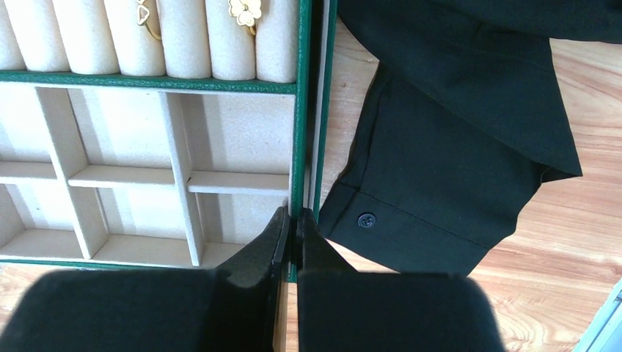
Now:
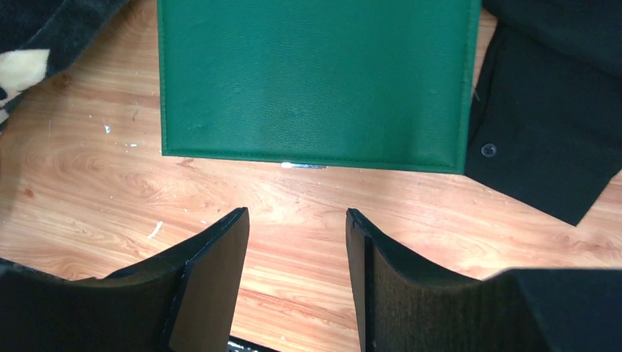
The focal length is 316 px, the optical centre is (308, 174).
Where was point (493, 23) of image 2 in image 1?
[374, 59]
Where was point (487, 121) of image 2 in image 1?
[364, 187]
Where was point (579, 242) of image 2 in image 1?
hidden
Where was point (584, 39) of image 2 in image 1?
[478, 107]
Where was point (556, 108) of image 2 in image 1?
[442, 175]
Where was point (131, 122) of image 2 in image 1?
out of view
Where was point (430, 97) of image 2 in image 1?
hidden
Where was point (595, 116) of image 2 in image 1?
[481, 187]
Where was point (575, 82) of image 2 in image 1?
[465, 146]
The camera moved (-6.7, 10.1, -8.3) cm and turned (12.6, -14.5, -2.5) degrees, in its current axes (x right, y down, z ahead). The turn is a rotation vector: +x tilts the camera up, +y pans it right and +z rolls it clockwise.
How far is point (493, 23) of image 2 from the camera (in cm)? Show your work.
Match in image 1: (374, 59)
Lens distortion: small
With the camera's turn undone = (374, 59) rotated by (-12.6, 14.5, 2.5) degrees = (462, 131)
Shift in y = 131 - 23 = 108 px
Pixels from centre = 131 - 174 = -43 px
Depth = (focal length * move down - pixels from centre * move ahead) / shift = (316 * 10.1 - (-43) * (-8.3)) / 108 = (3191.6 - 356.9) / 108 = 2834.7 / 108 = 26.2 cm
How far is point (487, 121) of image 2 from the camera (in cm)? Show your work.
Match in image 1: (364, 187)
Lens distortion: small
With the camera's turn undone = (364, 187) rotated by (-12.6, 14.5, 2.5) degrees = (454, 268)
Shift in y = 268 - 121 = 147 px
Pixels from centre = 268 - 174 = 94 px
Depth = (focal length * move down - pixels from centre * move ahead) / shift = (316 * 10.1 - 94 * (-8.3)) / 147 = (3191.6 - (-780.2)) / 147 = 3971.8 / 147 = 27.0 cm
